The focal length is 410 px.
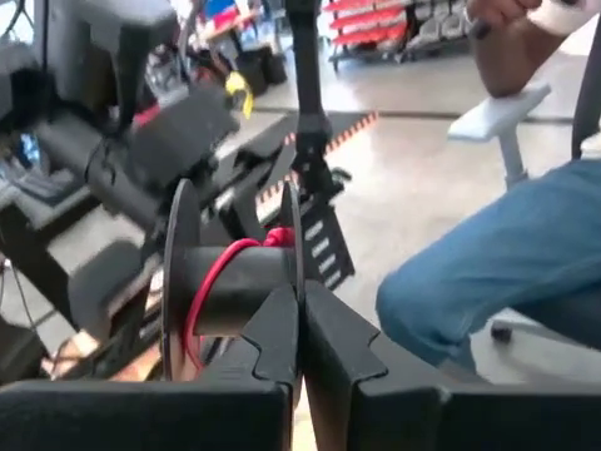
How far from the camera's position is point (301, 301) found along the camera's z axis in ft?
0.30

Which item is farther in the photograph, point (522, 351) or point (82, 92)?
point (522, 351)

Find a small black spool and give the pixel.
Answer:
(224, 295)

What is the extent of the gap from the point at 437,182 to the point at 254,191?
1.92m

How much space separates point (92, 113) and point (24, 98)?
0.04 m

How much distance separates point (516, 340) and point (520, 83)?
2.591 feet

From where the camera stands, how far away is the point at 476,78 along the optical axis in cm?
290.0

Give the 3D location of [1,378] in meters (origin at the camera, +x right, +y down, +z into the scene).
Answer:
(-0.395, 0.203, 0.496)

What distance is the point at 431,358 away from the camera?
667 millimetres

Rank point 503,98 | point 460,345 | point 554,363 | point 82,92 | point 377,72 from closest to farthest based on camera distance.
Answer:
point 82,92 → point 460,345 → point 503,98 → point 554,363 → point 377,72

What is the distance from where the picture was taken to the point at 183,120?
22.7cm

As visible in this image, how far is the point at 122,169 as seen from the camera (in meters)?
0.24

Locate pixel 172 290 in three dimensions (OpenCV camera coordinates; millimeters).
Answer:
(-35, 18, 107)

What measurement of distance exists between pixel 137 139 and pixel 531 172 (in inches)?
79.59

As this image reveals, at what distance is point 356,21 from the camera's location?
3756 millimetres

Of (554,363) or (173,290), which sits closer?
(173,290)

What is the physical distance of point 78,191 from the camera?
93.8cm

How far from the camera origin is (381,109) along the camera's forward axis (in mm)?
3033
